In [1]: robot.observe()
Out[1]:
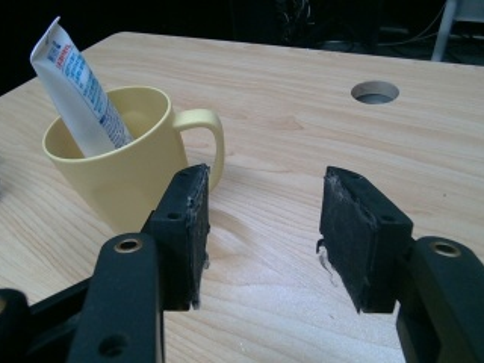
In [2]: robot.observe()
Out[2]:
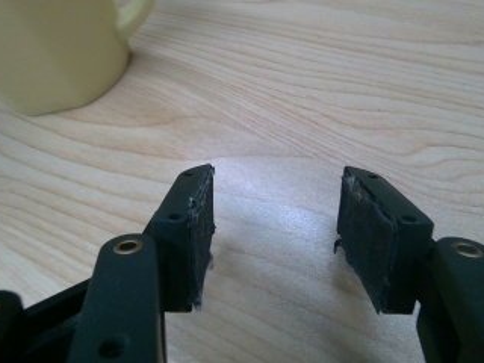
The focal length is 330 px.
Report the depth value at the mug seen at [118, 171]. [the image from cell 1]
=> 19.6 cm
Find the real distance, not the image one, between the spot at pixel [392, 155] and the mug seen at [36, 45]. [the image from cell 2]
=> 14.6 cm
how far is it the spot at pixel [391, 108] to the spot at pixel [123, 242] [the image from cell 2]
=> 11.9 cm
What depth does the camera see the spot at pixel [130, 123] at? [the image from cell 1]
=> 26.2 cm
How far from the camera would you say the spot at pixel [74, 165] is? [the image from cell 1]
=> 18.9 cm
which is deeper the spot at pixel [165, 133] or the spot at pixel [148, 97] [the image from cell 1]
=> the spot at pixel [148, 97]
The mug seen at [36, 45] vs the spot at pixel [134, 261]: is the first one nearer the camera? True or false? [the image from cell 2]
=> false
